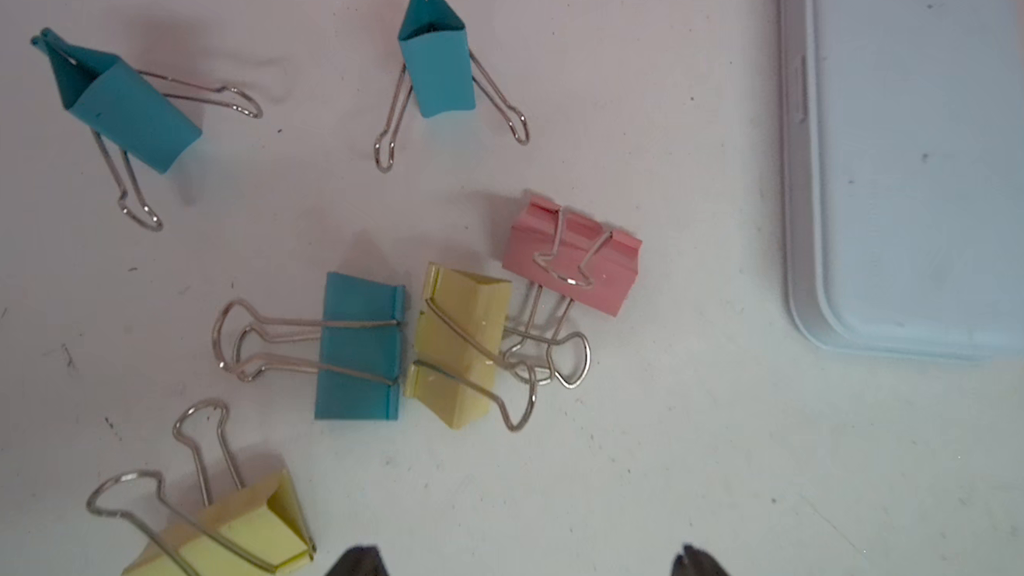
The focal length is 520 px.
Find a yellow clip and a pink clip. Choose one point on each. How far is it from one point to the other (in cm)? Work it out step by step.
Yellow clip: pixel (465, 301), depth ≈ 18.6 cm
Pink clip: pixel (574, 256), depth ≈ 19.9 cm
Gap across the image ≈ 4.3 cm
Depth gap = 19.9 - 18.6 = 1.3 cm
Distance = √(gap across the image² + depth gap²) = √(4.3² + 1.3²) = 4.5 cm
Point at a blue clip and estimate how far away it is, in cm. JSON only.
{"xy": [439, 57], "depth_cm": 20.2}
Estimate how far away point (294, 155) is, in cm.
23.2
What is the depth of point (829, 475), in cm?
20.6
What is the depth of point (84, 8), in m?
0.25
